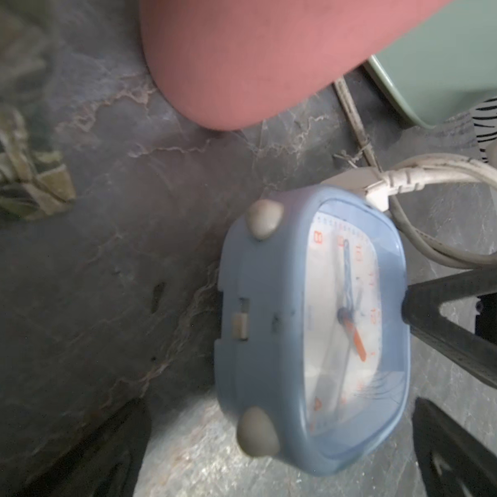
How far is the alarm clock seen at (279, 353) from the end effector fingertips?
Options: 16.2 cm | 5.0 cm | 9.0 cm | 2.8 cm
2.8 cm
